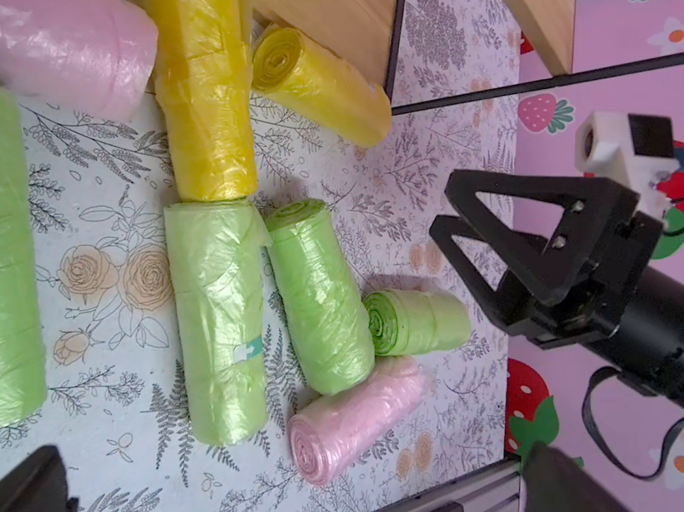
Lateral avoidance of the light green roll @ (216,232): which direction should the gripper move?
A: left
B: right
B
i'm wondering: would 9 centimeters forward leave the fingertips short of the light green roll?
A: Yes
B: No
A
